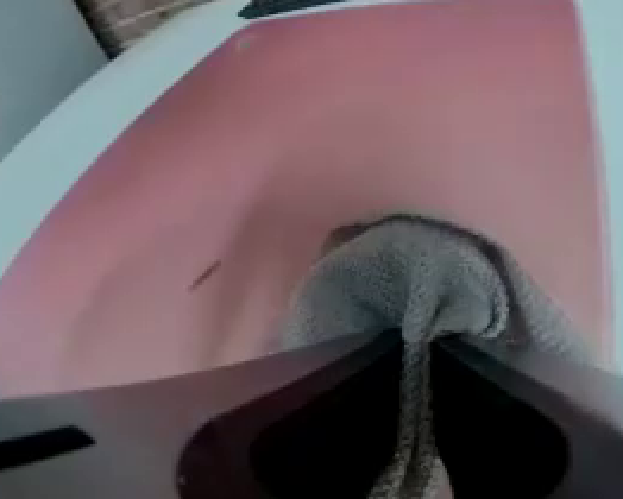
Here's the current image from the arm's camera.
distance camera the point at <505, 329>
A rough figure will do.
0.10 m, roughly.

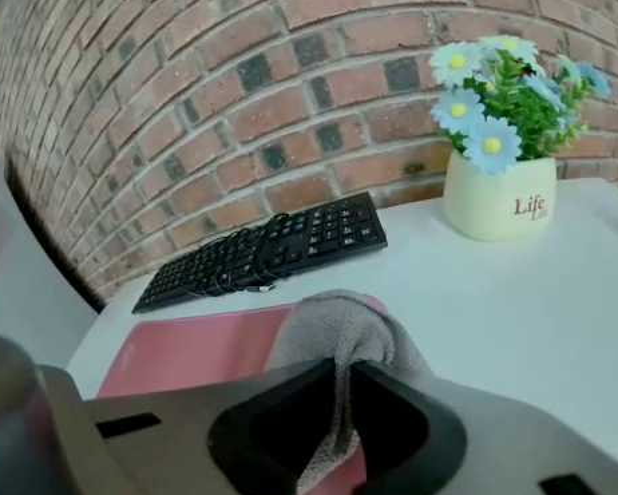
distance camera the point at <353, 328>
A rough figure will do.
0.10 m, roughly.

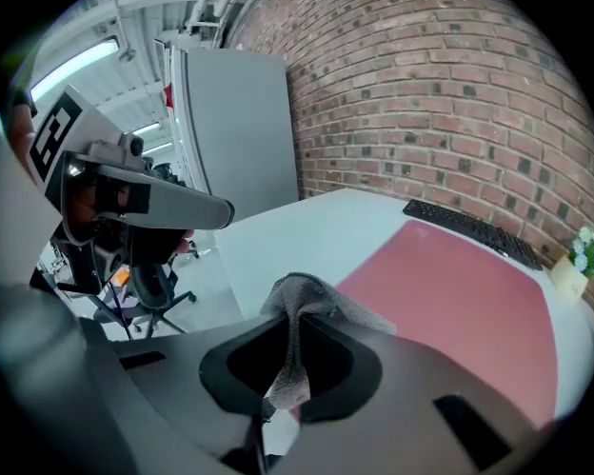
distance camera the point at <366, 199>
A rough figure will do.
0.49 m, roughly.

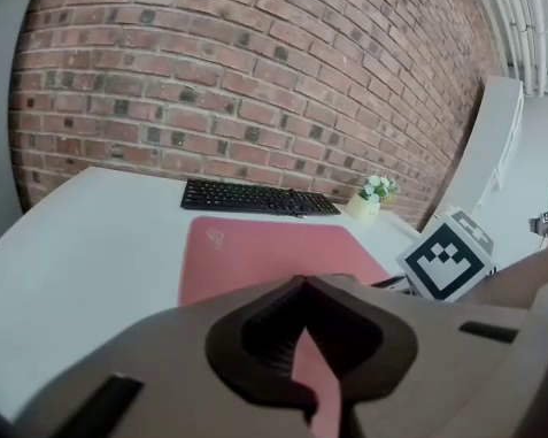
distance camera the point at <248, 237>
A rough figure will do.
0.35 m, roughly.

